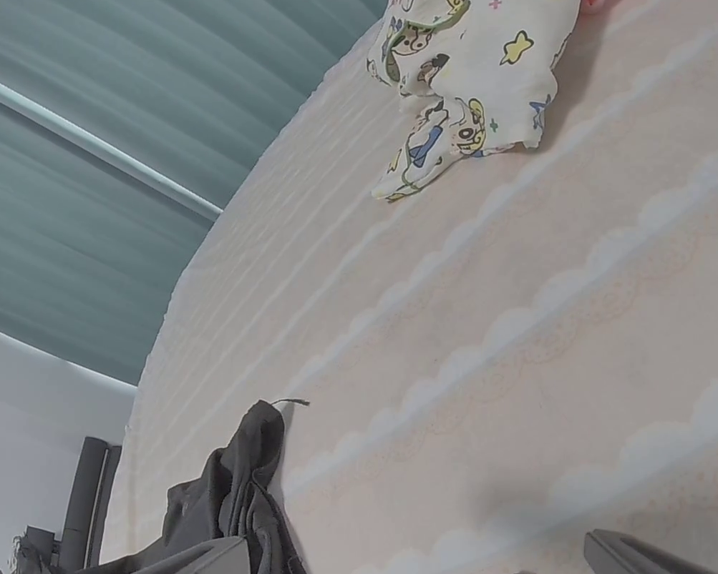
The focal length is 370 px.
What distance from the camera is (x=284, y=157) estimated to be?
0.863 metres

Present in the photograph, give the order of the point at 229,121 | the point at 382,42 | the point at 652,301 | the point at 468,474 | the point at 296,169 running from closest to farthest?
the point at 652,301 < the point at 468,474 < the point at 382,42 < the point at 296,169 < the point at 229,121

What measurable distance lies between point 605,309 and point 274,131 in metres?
1.632

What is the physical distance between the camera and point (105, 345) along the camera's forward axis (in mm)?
2151

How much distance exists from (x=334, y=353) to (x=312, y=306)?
7.6cm

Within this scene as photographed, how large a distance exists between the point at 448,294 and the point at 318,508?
0.484 feet

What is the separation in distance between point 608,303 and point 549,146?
0.113 m

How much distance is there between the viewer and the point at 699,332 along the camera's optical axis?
0.093 m

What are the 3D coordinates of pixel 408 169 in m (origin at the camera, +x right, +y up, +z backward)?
(0.036, 0.089, -0.278)

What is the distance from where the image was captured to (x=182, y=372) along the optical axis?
0.665 meters

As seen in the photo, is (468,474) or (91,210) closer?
(468,474)

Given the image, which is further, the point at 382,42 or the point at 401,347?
the point at 382,42

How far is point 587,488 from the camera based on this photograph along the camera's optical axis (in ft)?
0.317

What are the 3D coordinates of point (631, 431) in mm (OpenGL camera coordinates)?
(89, -45, -96)

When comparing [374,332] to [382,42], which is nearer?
[374,332]

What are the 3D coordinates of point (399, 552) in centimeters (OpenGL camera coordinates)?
(1.6, -11.9, -14.0)

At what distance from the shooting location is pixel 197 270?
1.160 meters

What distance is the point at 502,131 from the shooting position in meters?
0.201

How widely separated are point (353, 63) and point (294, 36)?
2.200 feet

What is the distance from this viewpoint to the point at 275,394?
0.307m

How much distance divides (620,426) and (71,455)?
276.6cm

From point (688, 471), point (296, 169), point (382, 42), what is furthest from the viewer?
point (296, 169)

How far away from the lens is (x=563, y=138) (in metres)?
0.190
